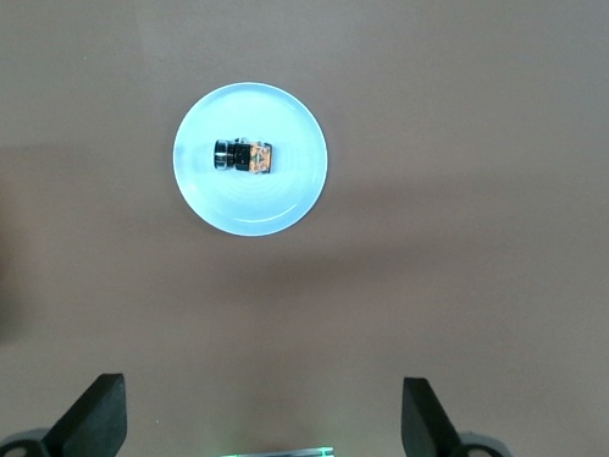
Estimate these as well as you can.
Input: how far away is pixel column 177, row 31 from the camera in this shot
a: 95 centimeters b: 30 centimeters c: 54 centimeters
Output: c
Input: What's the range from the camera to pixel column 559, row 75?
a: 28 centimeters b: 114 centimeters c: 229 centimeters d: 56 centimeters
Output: d
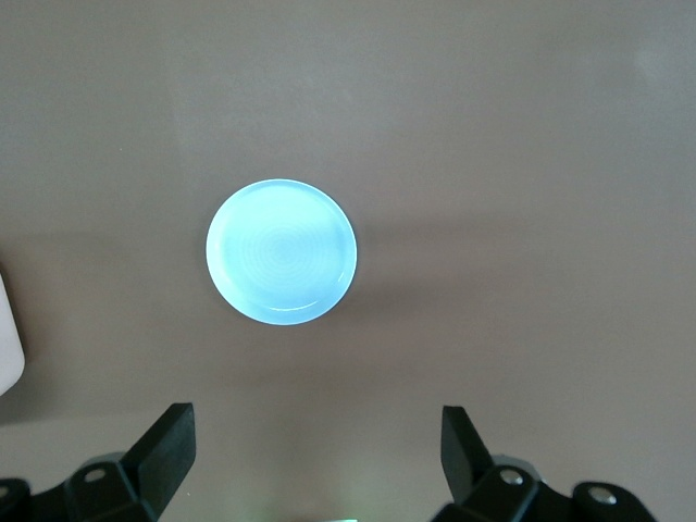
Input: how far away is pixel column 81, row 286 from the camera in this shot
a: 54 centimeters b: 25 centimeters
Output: a
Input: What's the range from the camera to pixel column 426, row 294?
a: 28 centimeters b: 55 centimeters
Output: b
